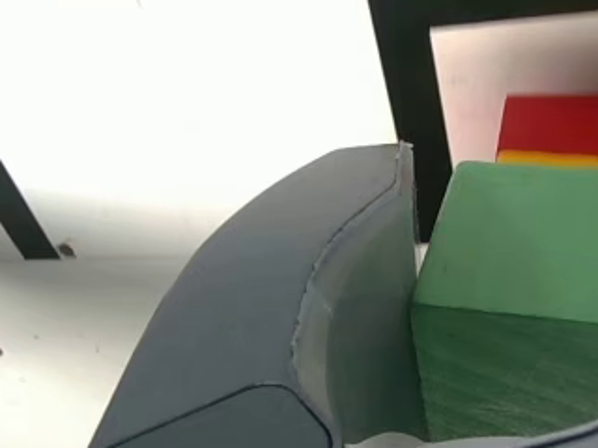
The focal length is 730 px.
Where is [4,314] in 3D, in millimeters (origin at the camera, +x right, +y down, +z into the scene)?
(-146, 46, 394)

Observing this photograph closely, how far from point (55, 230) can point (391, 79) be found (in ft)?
0.579

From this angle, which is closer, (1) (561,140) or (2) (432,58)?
(1) (561,140)

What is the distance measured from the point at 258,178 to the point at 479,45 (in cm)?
10.3

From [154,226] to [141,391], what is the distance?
0.247 m

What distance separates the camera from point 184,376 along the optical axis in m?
0.080

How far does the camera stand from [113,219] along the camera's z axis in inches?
12.85

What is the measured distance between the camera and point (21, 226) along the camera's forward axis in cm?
34.7

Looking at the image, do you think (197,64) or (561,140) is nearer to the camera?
(561,140)

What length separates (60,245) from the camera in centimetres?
34.7

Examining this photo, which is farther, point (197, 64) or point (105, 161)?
point (105, 161)

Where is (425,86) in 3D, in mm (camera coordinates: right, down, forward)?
(43, -46, 242)

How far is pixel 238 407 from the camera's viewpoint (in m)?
0.075

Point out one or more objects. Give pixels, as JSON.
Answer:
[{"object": "green cube", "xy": [542, 295]}]

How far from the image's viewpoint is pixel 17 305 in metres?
0.385

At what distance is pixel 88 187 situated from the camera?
1.047 feet

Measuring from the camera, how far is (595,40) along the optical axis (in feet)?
0.705

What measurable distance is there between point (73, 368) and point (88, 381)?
1.1cm
